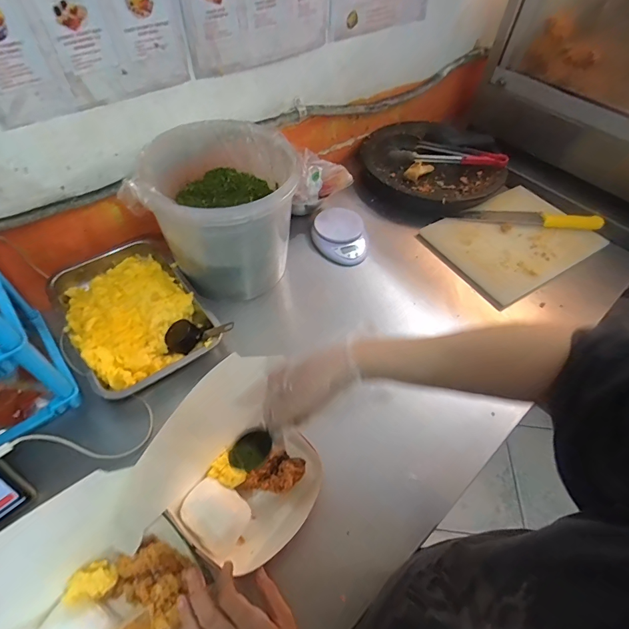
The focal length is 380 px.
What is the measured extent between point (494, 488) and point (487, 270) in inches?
36.24

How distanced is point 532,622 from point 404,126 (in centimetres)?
106.6

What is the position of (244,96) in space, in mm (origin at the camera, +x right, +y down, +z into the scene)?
(-137, -429, 746)

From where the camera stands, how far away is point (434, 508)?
555mm

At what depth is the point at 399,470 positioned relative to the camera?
549mm

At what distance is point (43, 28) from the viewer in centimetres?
49.9

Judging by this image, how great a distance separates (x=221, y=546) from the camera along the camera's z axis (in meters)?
0.464

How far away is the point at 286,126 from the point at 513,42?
73.0 cm

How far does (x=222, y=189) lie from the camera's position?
730 millimetres

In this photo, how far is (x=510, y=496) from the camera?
1315mm

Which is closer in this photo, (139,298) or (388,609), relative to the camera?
(388,609)

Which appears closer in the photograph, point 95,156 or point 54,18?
point 54,18

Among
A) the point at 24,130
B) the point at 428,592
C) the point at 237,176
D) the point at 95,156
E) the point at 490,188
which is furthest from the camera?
the point at 490,188

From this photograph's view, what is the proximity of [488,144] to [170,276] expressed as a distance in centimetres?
87.0

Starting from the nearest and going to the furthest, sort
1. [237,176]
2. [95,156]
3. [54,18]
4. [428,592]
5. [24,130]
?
[428,592], [54,18], [24,130], [95,156], [237,176]

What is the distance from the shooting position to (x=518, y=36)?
3.400ft

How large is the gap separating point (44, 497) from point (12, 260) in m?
0.426

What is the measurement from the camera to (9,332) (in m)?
0.432

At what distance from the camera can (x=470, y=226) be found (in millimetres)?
849

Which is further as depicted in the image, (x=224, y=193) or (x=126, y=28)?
(x=224, y=193)

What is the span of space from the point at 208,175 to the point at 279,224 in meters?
0.178

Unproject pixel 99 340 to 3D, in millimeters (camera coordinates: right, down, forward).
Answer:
(-340, 41, 599)

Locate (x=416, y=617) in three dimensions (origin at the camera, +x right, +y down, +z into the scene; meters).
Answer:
(0.080, 0.238, 0.298)
